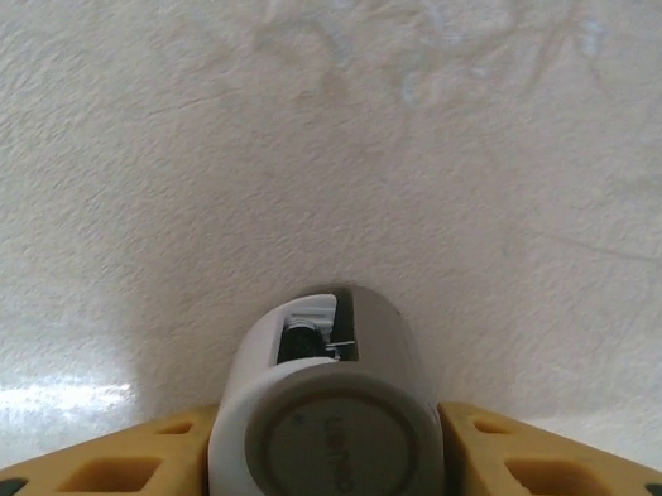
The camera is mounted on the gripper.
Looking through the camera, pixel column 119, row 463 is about 7.1 cm away.
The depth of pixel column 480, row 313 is 8.9 cm.
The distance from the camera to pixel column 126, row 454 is 7.2 cm.
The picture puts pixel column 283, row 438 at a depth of 6.5 cm.
